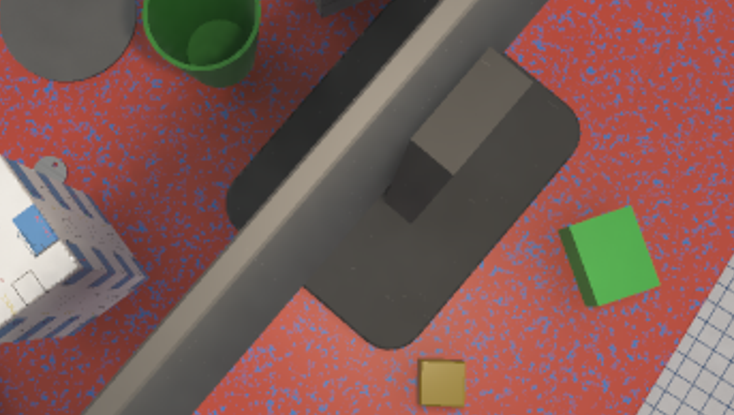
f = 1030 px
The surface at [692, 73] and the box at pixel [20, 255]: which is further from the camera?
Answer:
The surface at [692, 73]
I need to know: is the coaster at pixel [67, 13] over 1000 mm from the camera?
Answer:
No
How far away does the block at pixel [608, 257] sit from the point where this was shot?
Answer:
Approx. 701 mm
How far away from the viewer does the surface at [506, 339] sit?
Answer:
Approx. 732 mm
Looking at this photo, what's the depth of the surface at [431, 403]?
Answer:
Approx. 696 mm
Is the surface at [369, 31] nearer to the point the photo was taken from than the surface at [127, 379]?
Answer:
No
